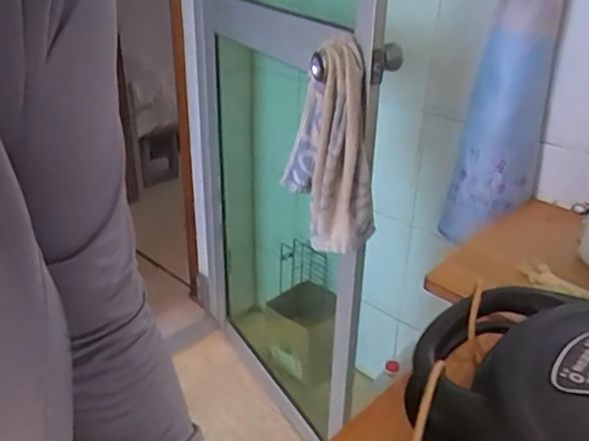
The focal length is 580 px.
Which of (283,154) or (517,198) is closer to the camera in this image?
(517,198)

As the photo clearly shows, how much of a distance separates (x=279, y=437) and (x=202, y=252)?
2.051 ft

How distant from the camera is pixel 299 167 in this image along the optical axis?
1014mm

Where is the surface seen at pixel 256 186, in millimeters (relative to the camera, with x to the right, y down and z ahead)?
(-112, -98, 1672)

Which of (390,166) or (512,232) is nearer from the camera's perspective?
(512,232)

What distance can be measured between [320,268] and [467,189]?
53.2cm

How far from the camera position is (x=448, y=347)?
2.335ft

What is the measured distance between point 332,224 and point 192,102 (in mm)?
803

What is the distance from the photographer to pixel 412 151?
126.1 centimetres

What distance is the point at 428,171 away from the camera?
4.020 feet

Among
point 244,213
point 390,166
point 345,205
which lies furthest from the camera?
point 244,213

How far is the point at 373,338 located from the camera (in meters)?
1.61

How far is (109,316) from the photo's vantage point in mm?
350

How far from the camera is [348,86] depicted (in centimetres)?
92.0

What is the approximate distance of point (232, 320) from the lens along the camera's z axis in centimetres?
180.7

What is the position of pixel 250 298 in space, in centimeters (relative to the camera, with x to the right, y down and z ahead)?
(-13.5, 23.9, 176.6)

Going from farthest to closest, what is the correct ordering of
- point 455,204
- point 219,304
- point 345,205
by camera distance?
point 219,304
point 455,204
point 345,205

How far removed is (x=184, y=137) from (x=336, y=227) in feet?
3.00

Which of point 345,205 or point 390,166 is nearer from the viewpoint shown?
point 345,205

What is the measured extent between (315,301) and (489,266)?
2.168ft

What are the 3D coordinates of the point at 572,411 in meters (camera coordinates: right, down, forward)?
(0.258, 0.177, 0.535)

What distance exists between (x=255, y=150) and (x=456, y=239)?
0.69m

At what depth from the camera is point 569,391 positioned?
1.790 ft
